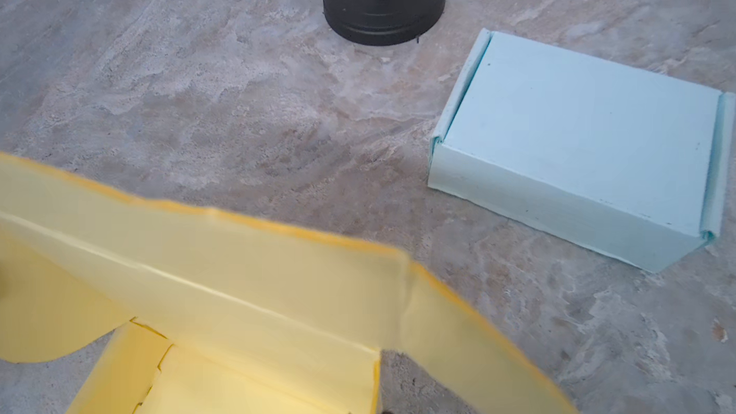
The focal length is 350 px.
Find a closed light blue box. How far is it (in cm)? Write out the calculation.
Pixel: (582, 146)
Edge pixels: (561, 238), (609, 61)
Size in the image = √((609 - 561)² + (238 - 61)²) = 183 px
Real size ≈ 11.4 cm
Depth = focal length × real size / size in the image = 350 × 11.4 / 183 = 21.8 cm
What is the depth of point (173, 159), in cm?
28.7
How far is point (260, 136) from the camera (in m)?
0.288
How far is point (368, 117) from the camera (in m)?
0.286
